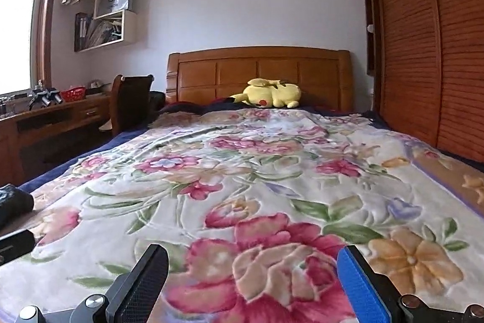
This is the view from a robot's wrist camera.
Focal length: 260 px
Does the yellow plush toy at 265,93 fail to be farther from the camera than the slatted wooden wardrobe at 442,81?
No

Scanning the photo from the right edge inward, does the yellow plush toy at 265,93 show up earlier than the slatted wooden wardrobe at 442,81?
No

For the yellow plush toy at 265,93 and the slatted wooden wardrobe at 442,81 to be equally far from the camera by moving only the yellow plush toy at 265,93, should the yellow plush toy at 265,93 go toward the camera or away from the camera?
Toward the camera

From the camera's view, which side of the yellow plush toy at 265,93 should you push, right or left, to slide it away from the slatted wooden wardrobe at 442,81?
Right

